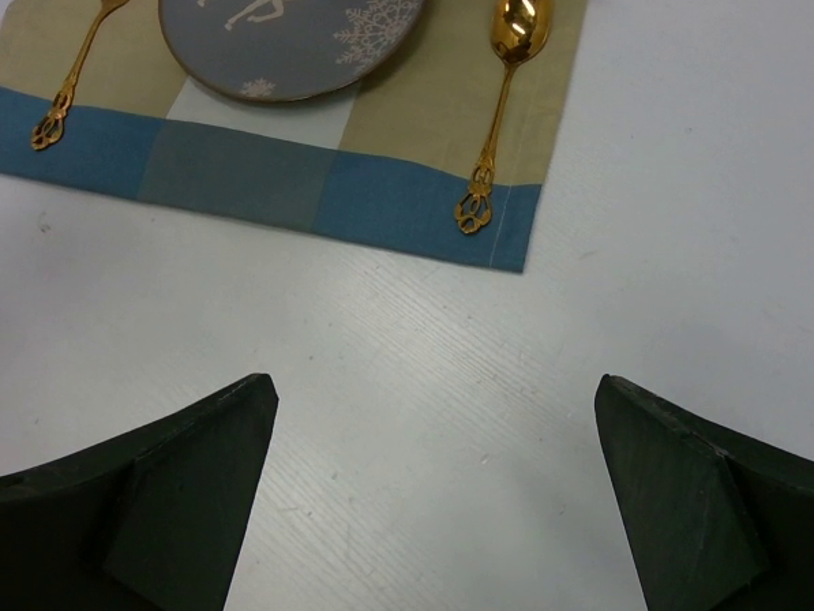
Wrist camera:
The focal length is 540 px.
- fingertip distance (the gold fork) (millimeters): 426
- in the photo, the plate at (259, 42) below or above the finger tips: above
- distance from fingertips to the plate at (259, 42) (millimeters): 369
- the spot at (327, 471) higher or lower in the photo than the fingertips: lower
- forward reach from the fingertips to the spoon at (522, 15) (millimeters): 322
